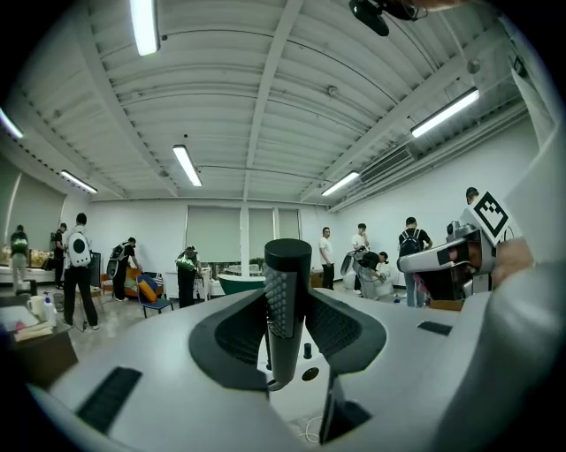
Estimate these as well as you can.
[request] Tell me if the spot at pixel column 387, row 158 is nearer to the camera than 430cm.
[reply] Yes
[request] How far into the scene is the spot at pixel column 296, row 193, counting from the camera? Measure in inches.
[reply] The spot at pixel column 296, row 193 sits about 151.8in away.
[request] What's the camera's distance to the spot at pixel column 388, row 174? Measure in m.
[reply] Somewhere near 2.287m.
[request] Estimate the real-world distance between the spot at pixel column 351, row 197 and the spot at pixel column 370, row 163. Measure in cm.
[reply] Looks like 120.3cm.
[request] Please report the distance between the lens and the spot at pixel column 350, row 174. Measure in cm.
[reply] 231.9cm from the camera.
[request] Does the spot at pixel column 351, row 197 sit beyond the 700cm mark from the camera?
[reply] No
